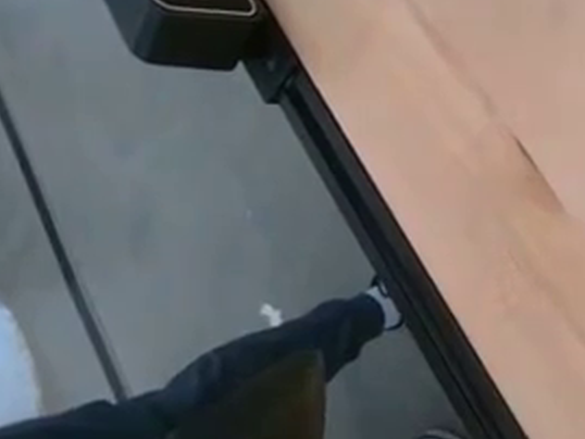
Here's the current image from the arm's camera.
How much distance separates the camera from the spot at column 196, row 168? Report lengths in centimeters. 173.9 centimeters
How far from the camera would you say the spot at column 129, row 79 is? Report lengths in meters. 1.925 meters
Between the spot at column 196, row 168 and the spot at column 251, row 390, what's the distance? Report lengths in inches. 65.6 inches
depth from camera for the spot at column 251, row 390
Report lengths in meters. 0.091 meters
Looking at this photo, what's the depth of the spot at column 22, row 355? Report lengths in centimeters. 265.4 centimeters
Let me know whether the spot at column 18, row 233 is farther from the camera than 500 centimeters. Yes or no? no
